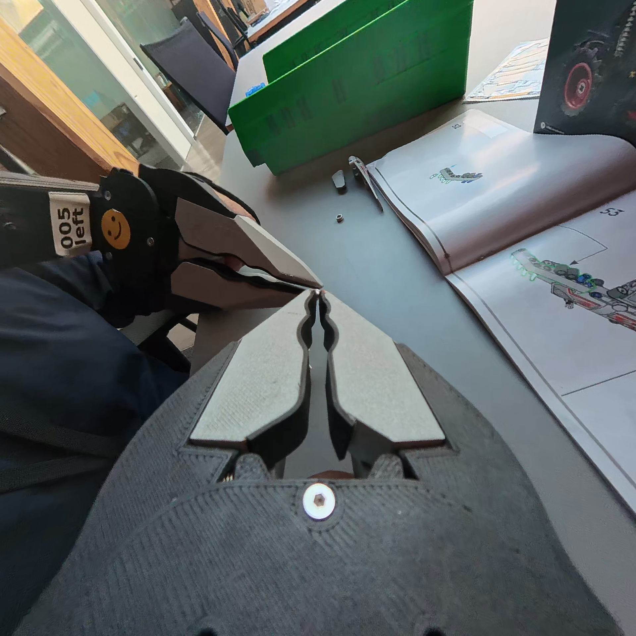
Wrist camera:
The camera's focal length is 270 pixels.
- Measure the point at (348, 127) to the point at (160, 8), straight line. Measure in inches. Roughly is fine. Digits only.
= 266
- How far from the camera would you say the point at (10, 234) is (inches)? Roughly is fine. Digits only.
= 5
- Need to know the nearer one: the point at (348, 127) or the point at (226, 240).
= point at (226, 240)
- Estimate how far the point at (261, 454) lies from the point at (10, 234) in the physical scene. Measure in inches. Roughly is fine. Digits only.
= 7
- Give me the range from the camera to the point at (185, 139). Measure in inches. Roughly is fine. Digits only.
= 171
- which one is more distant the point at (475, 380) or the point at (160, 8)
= point at (160, 8)
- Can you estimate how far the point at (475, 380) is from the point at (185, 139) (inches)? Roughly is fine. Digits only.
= 220
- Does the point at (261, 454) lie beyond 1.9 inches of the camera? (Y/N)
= Y
